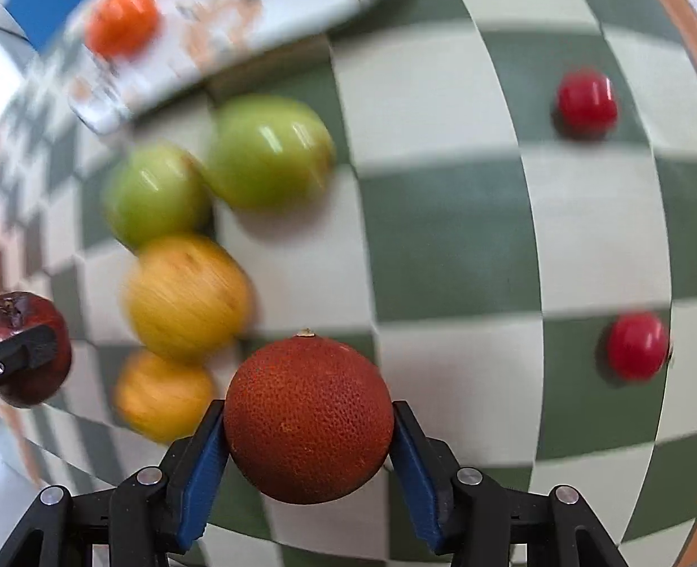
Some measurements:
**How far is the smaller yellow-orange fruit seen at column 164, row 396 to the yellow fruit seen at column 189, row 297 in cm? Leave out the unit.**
5.9

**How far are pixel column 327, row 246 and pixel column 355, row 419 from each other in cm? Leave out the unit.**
10.5

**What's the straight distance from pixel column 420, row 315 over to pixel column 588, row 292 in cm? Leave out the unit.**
8.7

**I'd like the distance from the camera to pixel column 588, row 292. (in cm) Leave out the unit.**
13.9

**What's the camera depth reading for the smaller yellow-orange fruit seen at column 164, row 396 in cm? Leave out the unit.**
15.6

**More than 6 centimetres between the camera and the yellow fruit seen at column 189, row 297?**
Yes.

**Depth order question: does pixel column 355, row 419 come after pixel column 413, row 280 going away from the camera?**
No.

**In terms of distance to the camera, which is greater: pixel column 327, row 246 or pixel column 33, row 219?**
pixel column 33, row 219

